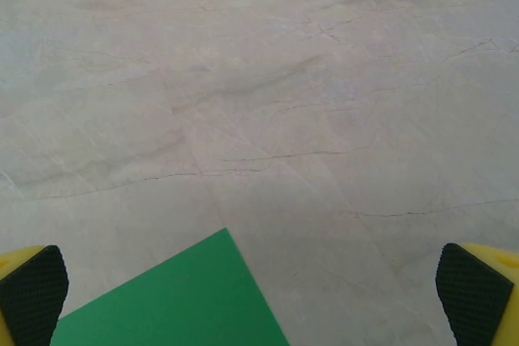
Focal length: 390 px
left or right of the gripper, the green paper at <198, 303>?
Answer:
Left, judging by the image.
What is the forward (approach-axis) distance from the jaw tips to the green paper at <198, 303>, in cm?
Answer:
3.9 centimeters in the pointing direction.
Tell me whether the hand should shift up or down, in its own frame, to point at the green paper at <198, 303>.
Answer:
Move down.
